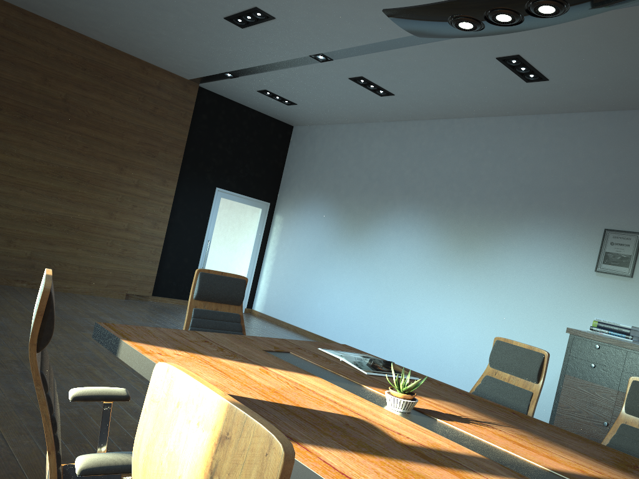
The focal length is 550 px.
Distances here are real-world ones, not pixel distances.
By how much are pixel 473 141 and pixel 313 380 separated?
5857mm

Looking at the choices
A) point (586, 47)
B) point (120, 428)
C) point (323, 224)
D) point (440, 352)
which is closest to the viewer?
point (120, 428)

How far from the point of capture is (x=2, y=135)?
745 centimetres

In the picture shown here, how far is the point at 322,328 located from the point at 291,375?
21.7 feet

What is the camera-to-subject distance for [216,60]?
25.3ft

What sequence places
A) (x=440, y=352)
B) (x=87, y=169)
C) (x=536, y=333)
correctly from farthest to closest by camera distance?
(x=87, y=169)
(x=440, y=352)
(x=536, y=333)

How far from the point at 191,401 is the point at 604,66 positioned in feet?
18.4

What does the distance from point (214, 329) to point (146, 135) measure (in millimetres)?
6017

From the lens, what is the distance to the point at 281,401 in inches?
82.4

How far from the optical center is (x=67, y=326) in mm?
6085

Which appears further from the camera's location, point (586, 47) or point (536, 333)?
point (536, 333)

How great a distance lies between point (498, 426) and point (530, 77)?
4558 millimetres

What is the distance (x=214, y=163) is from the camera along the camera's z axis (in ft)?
31.7

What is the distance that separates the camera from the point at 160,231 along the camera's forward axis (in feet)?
29.9

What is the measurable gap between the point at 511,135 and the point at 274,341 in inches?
202

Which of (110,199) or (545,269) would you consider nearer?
(545,269)

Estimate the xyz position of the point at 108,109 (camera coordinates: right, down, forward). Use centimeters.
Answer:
(-316, -233, 829)

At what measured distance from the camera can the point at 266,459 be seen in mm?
729

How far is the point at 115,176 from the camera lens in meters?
8.51

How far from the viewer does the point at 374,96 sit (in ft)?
25.2

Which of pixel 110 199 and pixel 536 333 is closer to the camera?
pixel 536 333

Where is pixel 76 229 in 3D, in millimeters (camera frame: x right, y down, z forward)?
(-3629, -535, 8253)

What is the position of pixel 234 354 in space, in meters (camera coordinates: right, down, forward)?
(-0.42, 0.44, 2.74)
